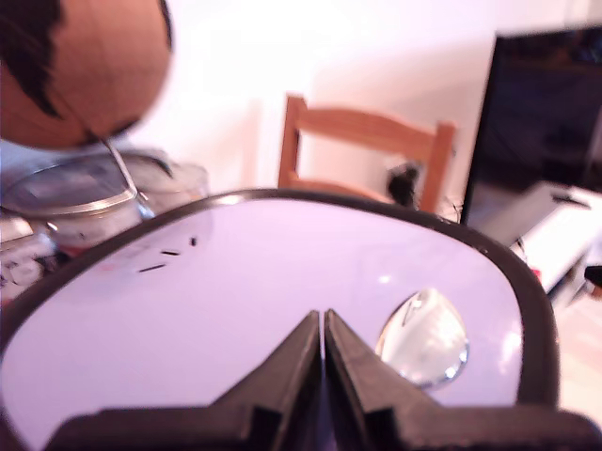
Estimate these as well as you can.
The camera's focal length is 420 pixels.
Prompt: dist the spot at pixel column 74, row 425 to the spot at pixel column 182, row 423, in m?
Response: 0.014m

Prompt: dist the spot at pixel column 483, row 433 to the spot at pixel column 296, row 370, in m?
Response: 0.047m

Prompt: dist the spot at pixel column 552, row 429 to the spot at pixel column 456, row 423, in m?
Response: 0.011m

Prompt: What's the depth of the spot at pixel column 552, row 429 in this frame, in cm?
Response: 5.2cm

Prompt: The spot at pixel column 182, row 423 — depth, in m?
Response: 0.056m

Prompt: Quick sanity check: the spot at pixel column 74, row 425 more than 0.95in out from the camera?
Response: Yep

